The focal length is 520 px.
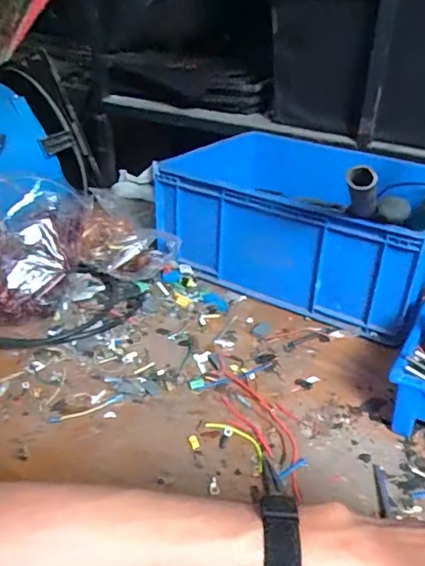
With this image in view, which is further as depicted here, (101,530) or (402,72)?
(402,72)

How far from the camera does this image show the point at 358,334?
2.618 feet

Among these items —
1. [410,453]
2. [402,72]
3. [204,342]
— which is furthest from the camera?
[402,72]

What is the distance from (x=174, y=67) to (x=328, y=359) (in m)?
1.05

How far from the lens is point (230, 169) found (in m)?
1.18

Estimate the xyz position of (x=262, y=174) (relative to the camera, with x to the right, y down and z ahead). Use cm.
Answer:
(11.7, -25.1, 119.0)

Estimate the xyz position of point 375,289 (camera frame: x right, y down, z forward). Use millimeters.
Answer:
(245, 10, 765)

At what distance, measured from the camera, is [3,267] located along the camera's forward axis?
783 mm

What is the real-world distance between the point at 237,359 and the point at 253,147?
1.899 ft

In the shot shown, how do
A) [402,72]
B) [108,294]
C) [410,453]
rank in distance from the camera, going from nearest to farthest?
[410,453] < [108,294] < [402,72]

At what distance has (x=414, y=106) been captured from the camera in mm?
1048

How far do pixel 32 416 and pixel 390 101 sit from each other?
2.959ft

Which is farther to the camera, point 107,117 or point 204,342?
point 107,117

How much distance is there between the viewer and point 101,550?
0.29m

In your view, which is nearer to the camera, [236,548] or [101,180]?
[236,548]

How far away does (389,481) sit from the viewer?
57.2 cm

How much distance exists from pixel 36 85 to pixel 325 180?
81.6cm

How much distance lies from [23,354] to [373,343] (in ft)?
1.72

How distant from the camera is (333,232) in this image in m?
0.77

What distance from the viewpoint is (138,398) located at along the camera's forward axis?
2.239ft

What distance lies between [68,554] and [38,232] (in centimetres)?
57.9

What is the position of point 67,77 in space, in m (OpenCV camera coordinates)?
(-0.599, -0.851, 2.177)

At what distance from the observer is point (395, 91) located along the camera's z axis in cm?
103.8
